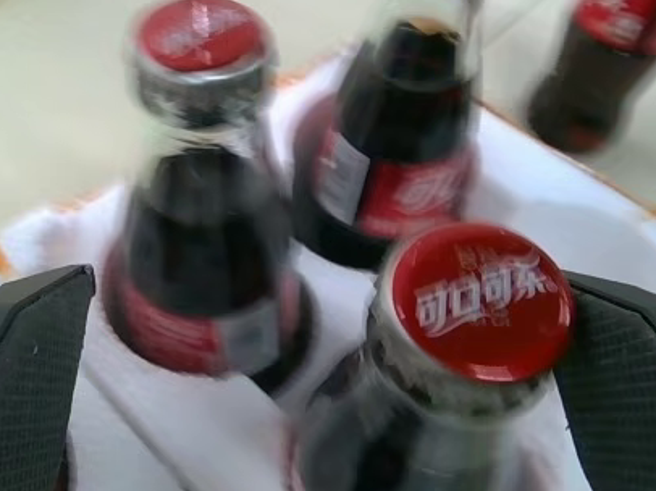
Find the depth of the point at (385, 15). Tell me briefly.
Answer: Roughly 20 cm from the viewpoint.
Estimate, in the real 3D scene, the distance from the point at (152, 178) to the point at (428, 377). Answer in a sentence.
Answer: I get 10 cm.
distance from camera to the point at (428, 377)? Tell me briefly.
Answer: 9 cm or so.
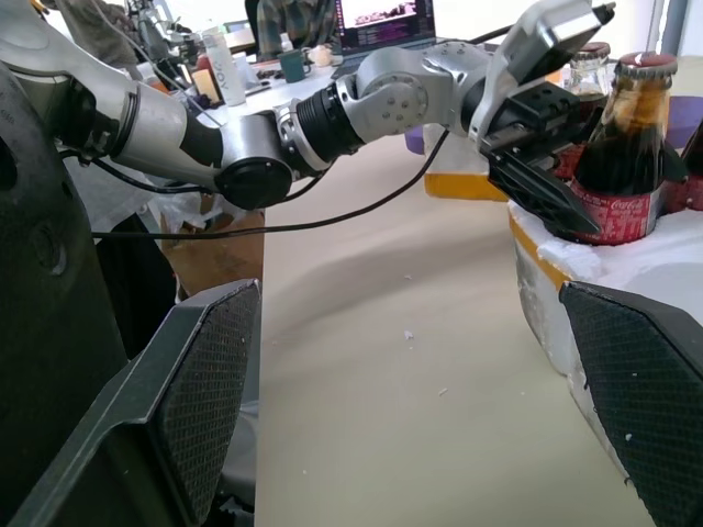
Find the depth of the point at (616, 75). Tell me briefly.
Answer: Roughly 22 cm from the viewpoint.
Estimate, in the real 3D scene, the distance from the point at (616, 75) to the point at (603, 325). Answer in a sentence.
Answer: I get 20 cm.
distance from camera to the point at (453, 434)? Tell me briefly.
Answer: 30 cm or so.
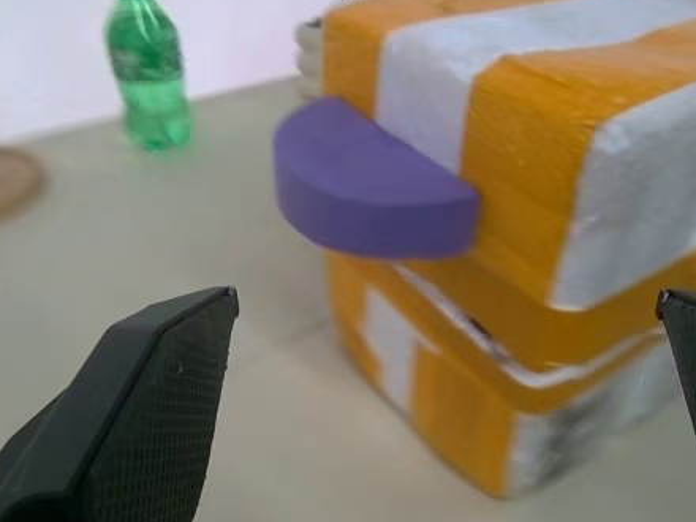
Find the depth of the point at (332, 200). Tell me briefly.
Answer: Roughly 21 cm from the viewpoint.
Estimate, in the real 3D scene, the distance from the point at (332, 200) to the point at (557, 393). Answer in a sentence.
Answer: I get 12 cm.
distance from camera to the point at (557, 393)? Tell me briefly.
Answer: 24 cm or so.
